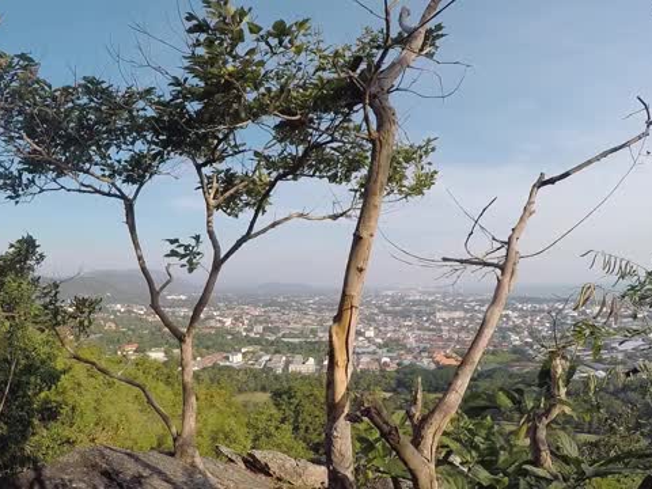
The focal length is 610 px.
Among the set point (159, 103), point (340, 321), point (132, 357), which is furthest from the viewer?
point (132, 357)

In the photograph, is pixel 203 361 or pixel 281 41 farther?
pixel 203 361

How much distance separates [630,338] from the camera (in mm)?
1928

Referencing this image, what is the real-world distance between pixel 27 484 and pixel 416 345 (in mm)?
4383

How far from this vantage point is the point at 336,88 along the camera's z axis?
334 cm

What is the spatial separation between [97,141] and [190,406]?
2.50 meters

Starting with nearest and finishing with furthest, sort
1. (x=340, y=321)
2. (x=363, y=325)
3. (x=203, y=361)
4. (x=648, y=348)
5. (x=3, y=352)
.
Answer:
(x=648, y=348) → (x=340, y=321) → (x=363, y=325) → (x=3, y=352) → (x=203, y=361)

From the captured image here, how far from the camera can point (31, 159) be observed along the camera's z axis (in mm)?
5178

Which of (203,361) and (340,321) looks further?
(203,361)

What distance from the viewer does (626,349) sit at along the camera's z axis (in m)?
2.00

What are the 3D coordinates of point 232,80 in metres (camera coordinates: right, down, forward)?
(-0.50, -0.89, 3.30)

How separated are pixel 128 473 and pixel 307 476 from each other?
9.59 feet

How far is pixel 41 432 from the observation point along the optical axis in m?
8.21

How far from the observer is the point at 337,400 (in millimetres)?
2479

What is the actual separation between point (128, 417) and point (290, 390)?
39.8ft

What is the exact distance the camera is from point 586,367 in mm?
2207

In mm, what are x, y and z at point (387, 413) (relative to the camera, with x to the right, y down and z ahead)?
(196, 540, 1978)

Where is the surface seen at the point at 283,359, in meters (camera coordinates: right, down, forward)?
(-3.17, 8.44, 45.11)

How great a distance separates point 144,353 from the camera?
20245 mm

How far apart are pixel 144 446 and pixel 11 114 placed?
9.94 meters

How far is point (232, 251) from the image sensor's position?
215 inches

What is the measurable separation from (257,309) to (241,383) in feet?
18.4

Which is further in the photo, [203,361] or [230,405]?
[203,361]
